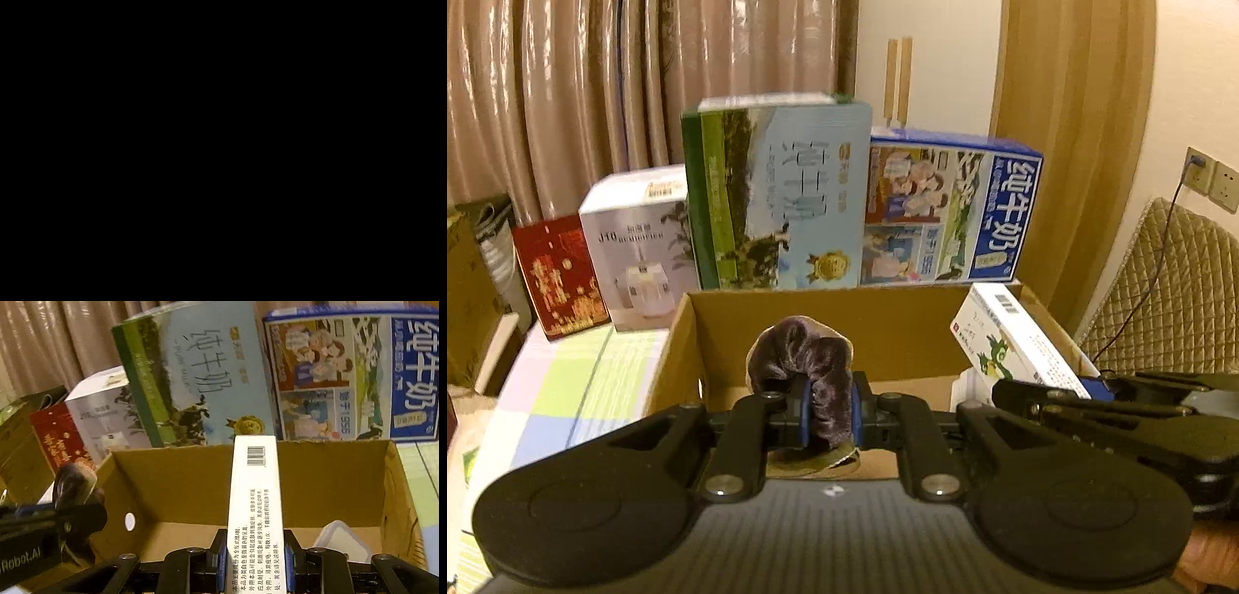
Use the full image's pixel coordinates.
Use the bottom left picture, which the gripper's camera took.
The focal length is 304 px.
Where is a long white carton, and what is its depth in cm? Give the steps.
Position in the image: (255, 508)
Opposite edges: (227, 527), (283, 527)
Size in pixels = 283 - 227 = 56 px
Actual size ≈ 2.4 cm
Distance = focal length × actual size / size in pixels = 304 × 2.4 / 56 = 13.0 cm
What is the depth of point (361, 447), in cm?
28.0
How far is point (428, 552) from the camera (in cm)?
29.6
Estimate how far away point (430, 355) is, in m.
0.37
